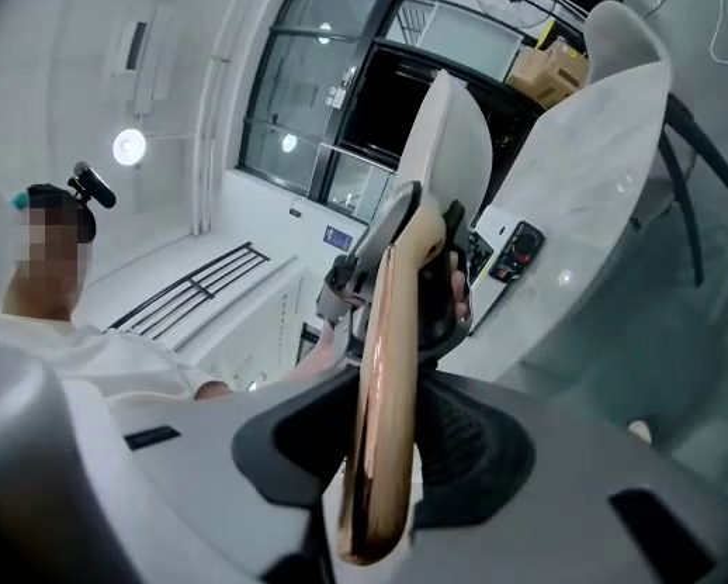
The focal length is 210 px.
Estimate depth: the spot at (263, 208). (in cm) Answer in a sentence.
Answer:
The spot at (263, 208) lies at roughly 314.6 centimetres from the camera.
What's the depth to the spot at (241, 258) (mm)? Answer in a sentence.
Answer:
The camera sees the spot at (241, 258) at a depth of 3307 millimetres.
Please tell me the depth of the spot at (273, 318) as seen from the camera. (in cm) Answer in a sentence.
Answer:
The spot at (273, 318) appears at a camera distance of 364.7 centimetres.
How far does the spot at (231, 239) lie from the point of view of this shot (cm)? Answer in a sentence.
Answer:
The estimated depth of the spot at (231, 239) from the camera is 356.6 centimetres.
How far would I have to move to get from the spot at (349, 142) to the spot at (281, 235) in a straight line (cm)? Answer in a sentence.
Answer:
The 3D distance between the spot at (349, 142) and the spot at (281, 235) comes to 179.2 centimetres.
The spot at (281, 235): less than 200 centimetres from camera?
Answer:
Nope
